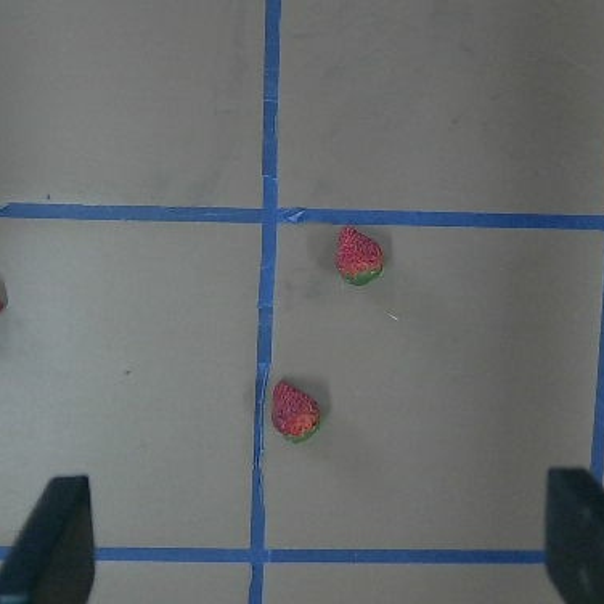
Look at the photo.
> Which direction and how far sideways to align the fingertips with the strawberry at <360, 254>?
2.0 in right.
> In the gripper's own coordinates, how far up or down is the strawberry at <360, 254> from its approach axis?
0.1 in up.
> Compute the distance along the gripper's forward axis from the finger tips to the strawberry at <360, 254>.
12.7 in.
